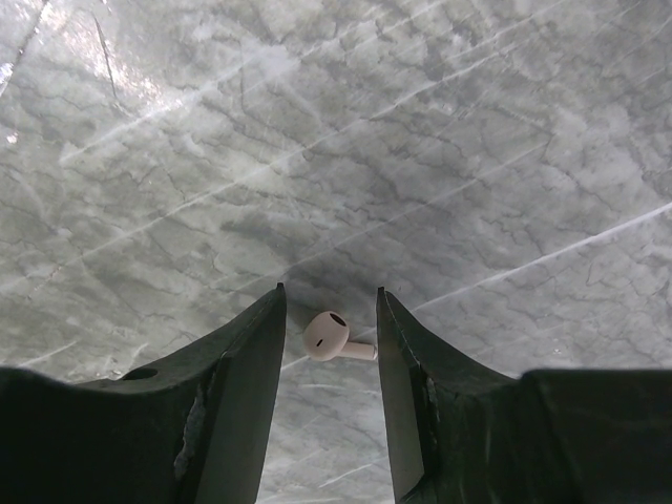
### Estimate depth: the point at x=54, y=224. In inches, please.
I'd say 5.3 inches.

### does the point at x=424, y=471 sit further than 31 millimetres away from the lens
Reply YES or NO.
YES.

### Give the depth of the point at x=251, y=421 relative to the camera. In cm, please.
Approximately 10.0 centimetres.

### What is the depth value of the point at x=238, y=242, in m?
Roughly 0.142 metres.

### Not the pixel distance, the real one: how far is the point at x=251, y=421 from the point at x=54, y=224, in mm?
It comes to 95 millimetres.

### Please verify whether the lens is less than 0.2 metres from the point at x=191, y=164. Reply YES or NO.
YES.

